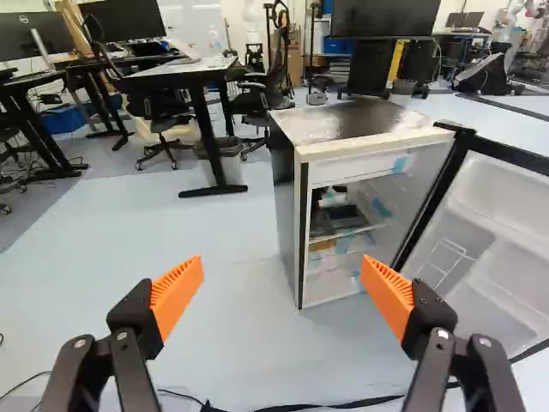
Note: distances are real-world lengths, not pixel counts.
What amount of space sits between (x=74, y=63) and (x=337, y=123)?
8.521 ft

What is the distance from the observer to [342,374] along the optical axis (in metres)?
0.78

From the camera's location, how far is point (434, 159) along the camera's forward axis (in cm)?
60.7

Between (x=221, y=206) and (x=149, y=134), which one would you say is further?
(x=149, y=134)

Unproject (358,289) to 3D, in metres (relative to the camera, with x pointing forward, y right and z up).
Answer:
(1.015, 0.380, -0.371)

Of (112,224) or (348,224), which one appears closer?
(348,224)

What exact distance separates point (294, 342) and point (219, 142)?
1479mm

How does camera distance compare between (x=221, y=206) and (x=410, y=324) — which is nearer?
(x=410, y=324)

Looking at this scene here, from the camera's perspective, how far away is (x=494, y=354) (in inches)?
3.58

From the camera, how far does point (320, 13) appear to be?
12.194ft

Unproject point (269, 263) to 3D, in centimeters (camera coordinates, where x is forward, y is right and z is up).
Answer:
(116.8, -7.4, -27.4)

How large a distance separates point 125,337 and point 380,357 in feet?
3.27

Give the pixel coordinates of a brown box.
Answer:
[322, 245]

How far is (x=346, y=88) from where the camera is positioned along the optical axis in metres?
4.03

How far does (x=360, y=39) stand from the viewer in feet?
11.28

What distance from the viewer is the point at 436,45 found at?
11.204ft

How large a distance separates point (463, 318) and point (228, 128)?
2.54 m

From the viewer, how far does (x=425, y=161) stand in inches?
25.14
